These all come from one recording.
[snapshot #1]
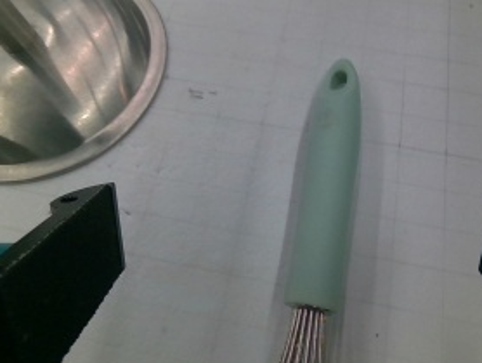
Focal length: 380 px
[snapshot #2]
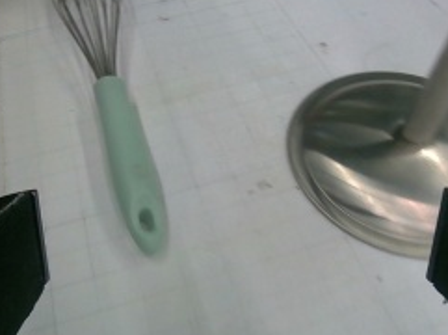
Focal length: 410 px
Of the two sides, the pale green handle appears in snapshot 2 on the left.
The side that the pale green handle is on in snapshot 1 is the right.
